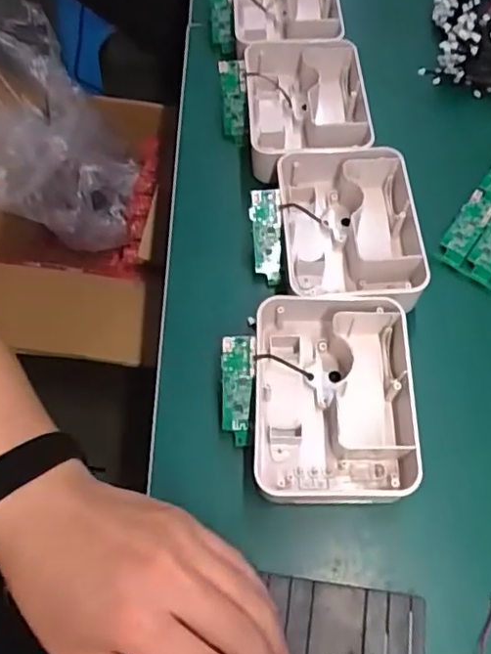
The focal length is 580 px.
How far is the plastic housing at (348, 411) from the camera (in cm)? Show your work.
Opposite edges: (337, 300), (337, 504)
Real size ≈ 13.5 cm
Size in pixels = 504 − 300 = 204 px
Depth = focal length × real size ÷ size in pixels = 580 × 13.5 ÷ 204 = 38.4 cm
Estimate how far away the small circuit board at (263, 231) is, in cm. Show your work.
Opposite edges: (263, 189), (271, 287)
Real size ≈ 7.4 cm
Size in pixels = √((271 − 263)² + (287 − 189)²) = 98 px
Depth = focal length × real size ÷ size in pixels = 580 × 7.4 ÷ 98 = 43.8 cm
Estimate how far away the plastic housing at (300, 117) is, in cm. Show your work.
Opposite edges: (266, 41), (266, 184)
Real size ≈ 12.6 cm
Size in pixels = 184 − 41 = 143 px
Depth = focal length × real size ÷ size in pixels = 580 × 12.6 ÷ 143 = 51.1 cm
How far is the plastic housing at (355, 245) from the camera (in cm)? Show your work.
Opposite edges: (352, 149), (352, 297)
Real size ≈ 11.3 cm
Size in pixels = 297 − 149 = 148 px
Depth = focal length × real size ÷ size in pixels = 580 × 11.3 ÷ 148 = 44.3 cm
